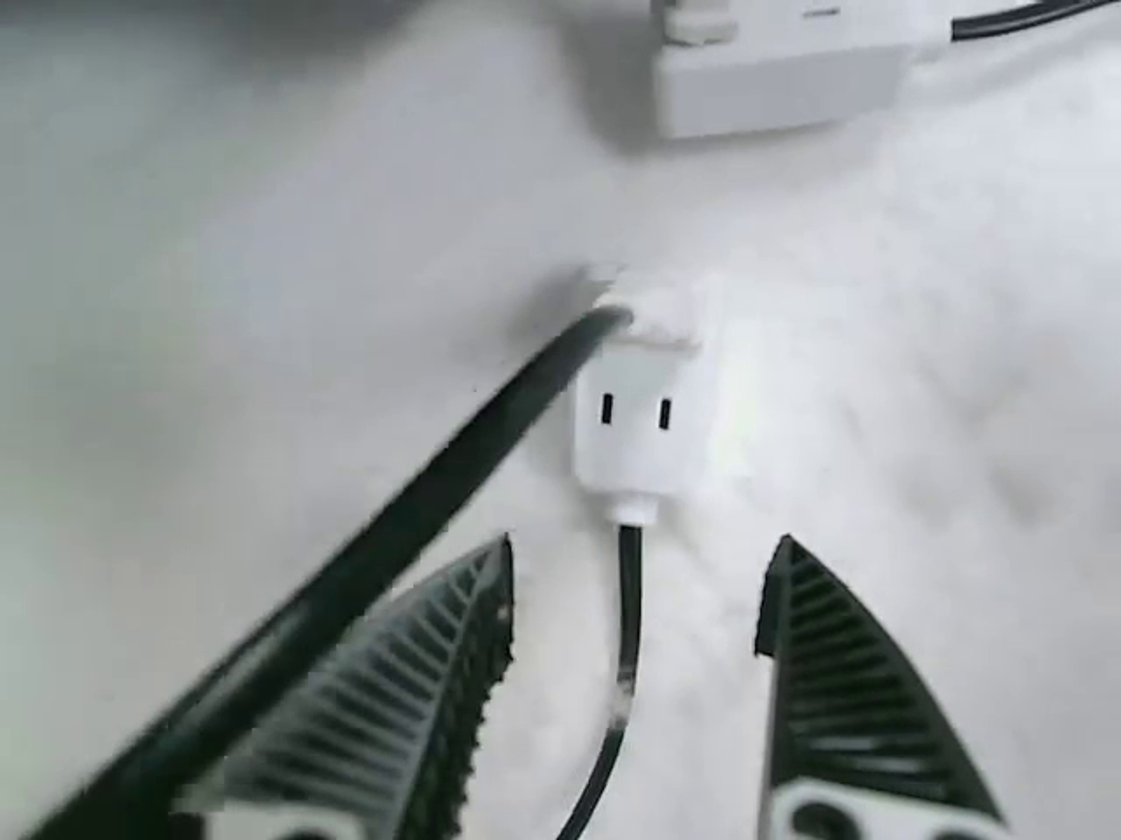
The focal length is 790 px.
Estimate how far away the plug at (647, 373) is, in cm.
16.9
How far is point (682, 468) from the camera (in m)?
0.166
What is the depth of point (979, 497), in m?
0.160
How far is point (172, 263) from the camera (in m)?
0.181
